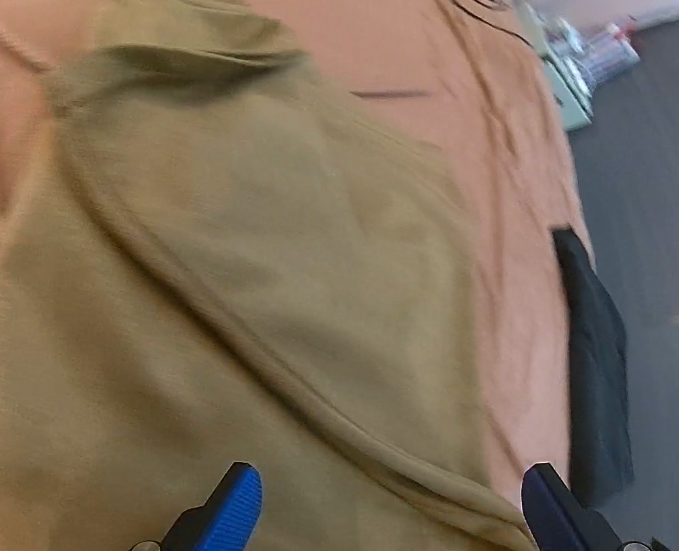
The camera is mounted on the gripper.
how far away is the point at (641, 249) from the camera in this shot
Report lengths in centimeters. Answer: Its depth is about 117.2 cm.
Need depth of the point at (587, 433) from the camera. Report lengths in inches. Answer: Estimated at 15.1 in.
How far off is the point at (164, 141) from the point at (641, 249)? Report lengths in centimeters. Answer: 151.6 cm
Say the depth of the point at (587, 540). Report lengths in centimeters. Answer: Its depth is about 5.6 cm.
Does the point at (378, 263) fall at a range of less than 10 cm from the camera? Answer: No
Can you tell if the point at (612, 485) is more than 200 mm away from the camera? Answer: Yes
